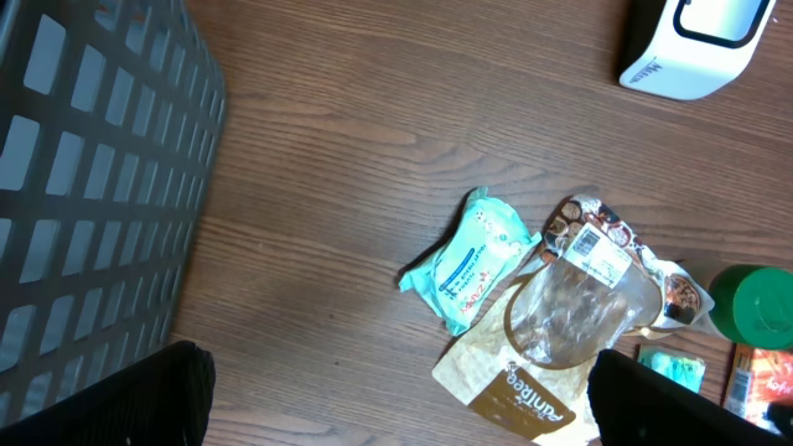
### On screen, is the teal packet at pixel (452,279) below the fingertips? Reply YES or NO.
NO.

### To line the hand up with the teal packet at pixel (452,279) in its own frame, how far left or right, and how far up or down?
Right 1.9in, down 5.0in.

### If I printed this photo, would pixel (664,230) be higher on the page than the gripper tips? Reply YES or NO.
YES.

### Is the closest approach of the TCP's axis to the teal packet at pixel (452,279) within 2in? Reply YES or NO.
NO.

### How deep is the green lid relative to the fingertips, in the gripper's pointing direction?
7.5in.

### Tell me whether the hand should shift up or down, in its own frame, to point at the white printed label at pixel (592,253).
Down.

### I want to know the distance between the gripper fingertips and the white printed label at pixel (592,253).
12.2in.

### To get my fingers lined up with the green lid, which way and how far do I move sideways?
Right 10.9in.

